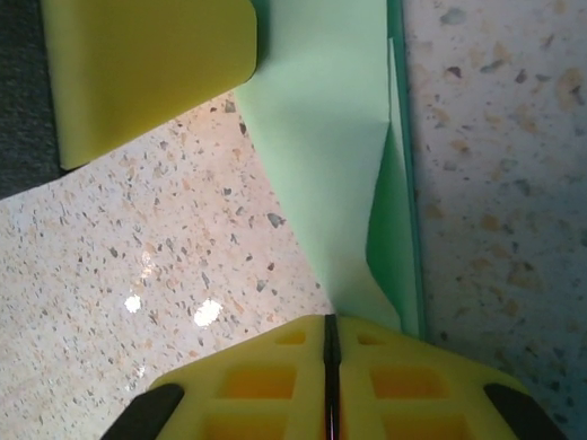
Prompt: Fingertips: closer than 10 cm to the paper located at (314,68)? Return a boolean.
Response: True

